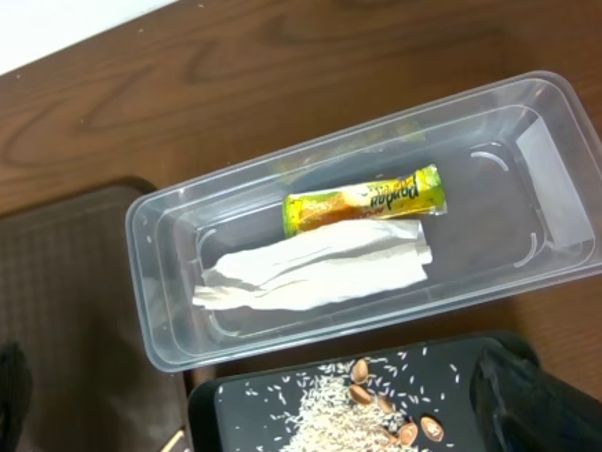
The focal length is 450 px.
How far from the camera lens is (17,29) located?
1.437 ft

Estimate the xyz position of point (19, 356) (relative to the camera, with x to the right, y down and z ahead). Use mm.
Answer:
(-58, 27, 86)

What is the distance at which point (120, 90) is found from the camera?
46.4cm

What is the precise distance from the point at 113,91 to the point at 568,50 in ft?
1.418

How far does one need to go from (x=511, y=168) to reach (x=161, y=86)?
1.117 ft

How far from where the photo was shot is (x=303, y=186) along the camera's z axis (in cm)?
39.7

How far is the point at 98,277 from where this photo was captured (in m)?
0.433

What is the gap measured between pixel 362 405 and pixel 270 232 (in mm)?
165

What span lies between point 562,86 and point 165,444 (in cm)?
41.8

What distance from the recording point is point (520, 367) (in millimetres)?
88

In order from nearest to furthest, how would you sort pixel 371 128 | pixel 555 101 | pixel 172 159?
pixel 555 101
pixel 371 128
pixel 172 159

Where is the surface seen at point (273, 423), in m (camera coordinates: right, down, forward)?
(-0.025, 0.170, 0.387)

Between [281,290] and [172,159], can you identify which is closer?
[281,290]

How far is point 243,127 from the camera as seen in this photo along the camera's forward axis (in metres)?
0.435

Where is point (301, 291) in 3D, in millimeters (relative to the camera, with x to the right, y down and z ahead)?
(-1, 54, 377)

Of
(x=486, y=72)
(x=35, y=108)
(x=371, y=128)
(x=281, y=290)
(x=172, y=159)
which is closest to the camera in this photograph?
(x=371, y=128)

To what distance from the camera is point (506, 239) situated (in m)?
0.380

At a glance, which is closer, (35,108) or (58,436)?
(58,436)

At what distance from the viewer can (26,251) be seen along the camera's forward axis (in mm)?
451

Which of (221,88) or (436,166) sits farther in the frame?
(221,88)

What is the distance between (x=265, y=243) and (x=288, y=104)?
0.137 metres

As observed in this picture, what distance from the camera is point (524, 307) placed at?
37.5 centimetres

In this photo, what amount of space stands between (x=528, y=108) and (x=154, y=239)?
29.4 cm
